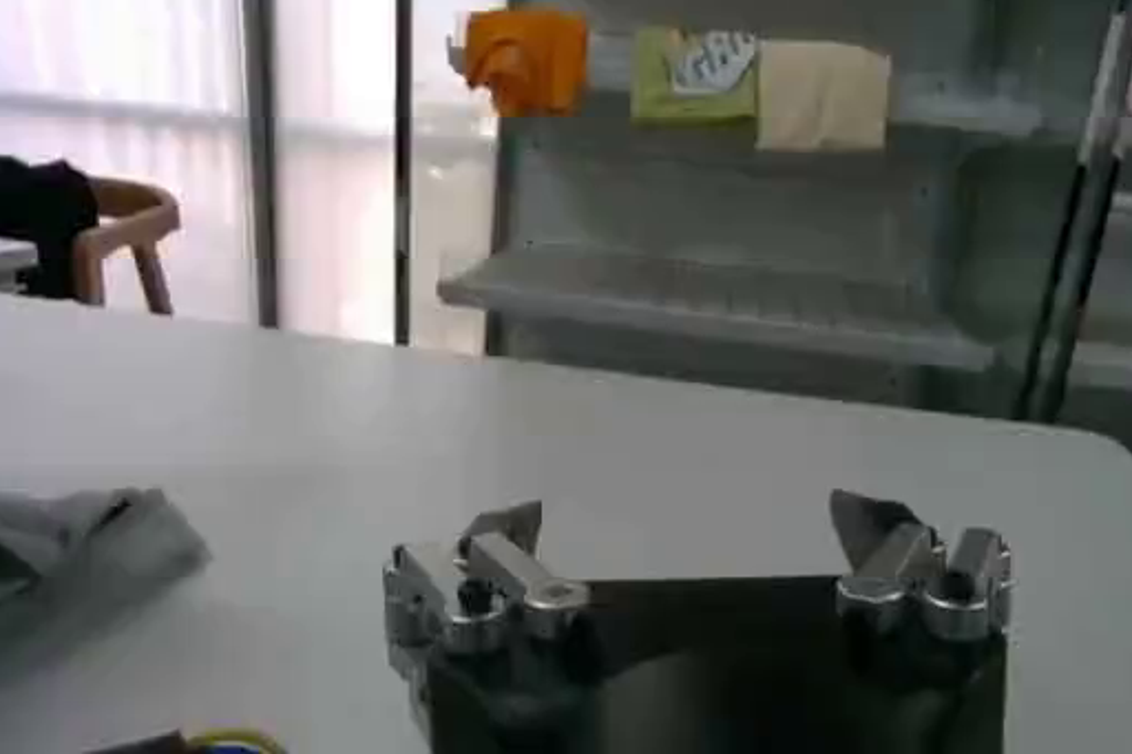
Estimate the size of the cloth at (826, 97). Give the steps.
Physical size ≈ 18.5 cm
Endpoints: (762, 94), (888, 100)
Apparent size = sqrt((888 - 762)^2 + (100 - 94)^2) = 126 px
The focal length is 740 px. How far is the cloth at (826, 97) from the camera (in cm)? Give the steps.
Distance from the camera = focal length * physical size / apparent size = 740 * 18.5 / 126 = 108.7 cm
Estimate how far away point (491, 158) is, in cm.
163.8
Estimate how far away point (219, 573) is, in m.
0.325
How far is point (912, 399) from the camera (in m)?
1.522
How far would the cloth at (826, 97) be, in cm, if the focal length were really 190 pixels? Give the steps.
Distance from the camera = focal length * physical size / apparent size = 190 * 18.5 / 126 = 27.9 cm
